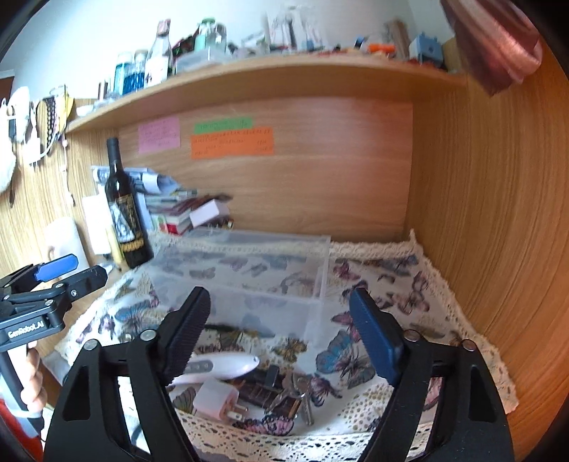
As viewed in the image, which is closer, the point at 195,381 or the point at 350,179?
the point at 195,381

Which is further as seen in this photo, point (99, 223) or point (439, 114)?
point (99, 223)

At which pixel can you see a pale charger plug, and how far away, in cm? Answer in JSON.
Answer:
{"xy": [217, 400], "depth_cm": 15.1}

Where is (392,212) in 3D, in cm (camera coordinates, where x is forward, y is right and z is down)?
(47.3, 27.0, -5.5)

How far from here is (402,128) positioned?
0.389m

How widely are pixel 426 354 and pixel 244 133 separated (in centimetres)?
49.9

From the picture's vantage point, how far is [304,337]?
255mm

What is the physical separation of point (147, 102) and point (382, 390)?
0.527 m

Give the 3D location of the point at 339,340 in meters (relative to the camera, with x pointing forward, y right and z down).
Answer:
(0.251, 0.076, 0.134)

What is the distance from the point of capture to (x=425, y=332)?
0.750ft

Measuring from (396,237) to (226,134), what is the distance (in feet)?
1.573

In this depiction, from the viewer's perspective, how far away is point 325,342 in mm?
251

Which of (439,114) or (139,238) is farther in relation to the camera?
(139,238)

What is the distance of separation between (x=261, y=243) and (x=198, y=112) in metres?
0.347

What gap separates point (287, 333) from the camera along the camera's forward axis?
10.11 inches

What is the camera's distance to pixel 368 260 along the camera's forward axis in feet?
1.372

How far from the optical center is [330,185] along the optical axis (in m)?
0.476

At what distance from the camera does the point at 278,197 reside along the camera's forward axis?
506mm
